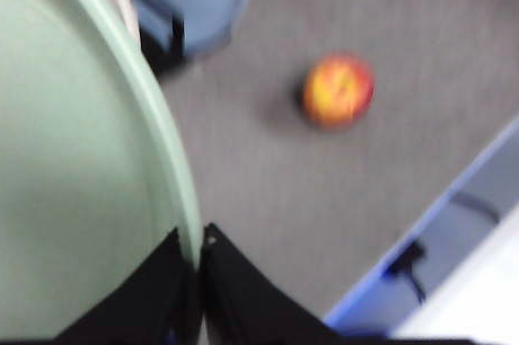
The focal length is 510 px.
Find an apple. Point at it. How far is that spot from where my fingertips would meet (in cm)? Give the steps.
Where the fingertips would meet: at (200, 261), depth ≈ 12.3 cm
Apple: at (339, 83), depth ≈ 55.5 cm
Ahead = object depth − fingertip depth = 55.5 − 12.3 = 43.2 cm
Right of the fingertips ≈ 15.4 cm
Down from the fingertips ≈ -8.9 cm
Total distance = √(ahead² + right² + down²) = √(43.2² + 15.4² + (-8.9)²) = 46.7 cm
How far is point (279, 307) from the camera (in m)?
0.088
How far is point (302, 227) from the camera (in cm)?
52.2
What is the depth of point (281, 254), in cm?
50.3
